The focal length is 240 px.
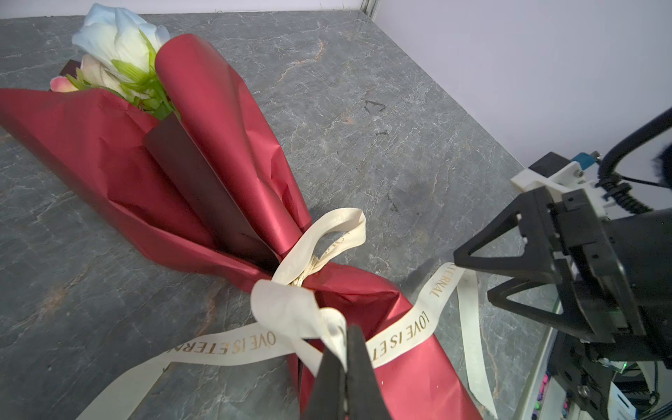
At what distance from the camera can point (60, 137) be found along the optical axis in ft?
0.53

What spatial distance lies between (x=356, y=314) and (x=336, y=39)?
538 mm

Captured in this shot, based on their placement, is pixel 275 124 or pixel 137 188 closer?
pixel 137 188

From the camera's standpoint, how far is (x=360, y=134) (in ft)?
1.28

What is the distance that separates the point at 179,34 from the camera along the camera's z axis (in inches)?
14.81

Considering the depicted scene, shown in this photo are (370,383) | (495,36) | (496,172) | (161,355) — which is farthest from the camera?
(495,36)

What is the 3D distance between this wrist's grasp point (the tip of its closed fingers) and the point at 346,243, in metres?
0.13

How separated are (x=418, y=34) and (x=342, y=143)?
43.4 cm

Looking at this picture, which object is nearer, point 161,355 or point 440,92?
point 161,355

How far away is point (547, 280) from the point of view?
0.521ft

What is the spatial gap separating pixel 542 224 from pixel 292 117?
32.3 cm

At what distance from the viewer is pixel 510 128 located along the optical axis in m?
0.54

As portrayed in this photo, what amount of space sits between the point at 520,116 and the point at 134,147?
0.67 meters

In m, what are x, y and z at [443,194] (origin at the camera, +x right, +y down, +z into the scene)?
(0.167, -0.018, 0.384)

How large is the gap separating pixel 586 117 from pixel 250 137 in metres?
0.62

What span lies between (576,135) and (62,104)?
29.43 inches

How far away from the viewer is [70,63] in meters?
0.29

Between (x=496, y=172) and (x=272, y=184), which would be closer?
(x=272, y=184)

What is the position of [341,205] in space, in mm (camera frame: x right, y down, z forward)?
(1, -1, 312)

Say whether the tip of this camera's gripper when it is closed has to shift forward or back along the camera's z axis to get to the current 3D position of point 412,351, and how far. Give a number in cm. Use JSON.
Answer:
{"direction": "forward", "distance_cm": 9.3}

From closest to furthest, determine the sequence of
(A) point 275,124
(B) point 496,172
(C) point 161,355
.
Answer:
1. (C) point 161,355
2. (A) point 275,124
3. (B) point 496,172

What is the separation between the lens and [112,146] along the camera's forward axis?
17.3 centimetres

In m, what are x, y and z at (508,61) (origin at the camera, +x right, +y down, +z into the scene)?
(0.357, -0.288, 0.502)

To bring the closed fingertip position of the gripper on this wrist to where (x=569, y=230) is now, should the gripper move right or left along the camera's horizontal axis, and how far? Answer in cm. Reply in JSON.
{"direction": "right", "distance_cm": 16.3}

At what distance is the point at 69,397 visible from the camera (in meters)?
0.17

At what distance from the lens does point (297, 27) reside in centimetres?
49.6

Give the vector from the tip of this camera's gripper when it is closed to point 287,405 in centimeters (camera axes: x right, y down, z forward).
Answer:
(-4.4, 10.6, 10.5)
